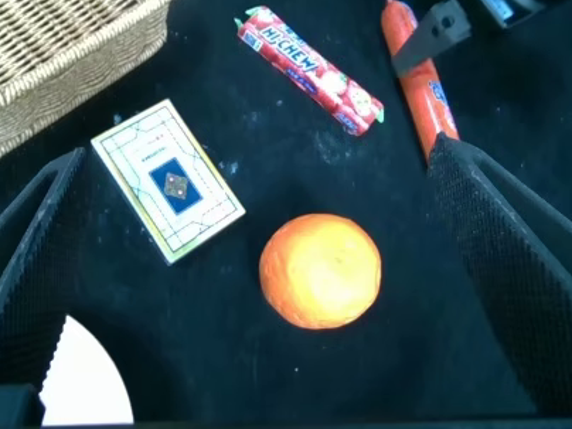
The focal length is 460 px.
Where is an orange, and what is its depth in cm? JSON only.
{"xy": [322, 273], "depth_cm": 25.2}
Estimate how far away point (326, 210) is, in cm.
33.5
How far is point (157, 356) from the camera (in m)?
0.284
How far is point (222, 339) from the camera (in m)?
0.295
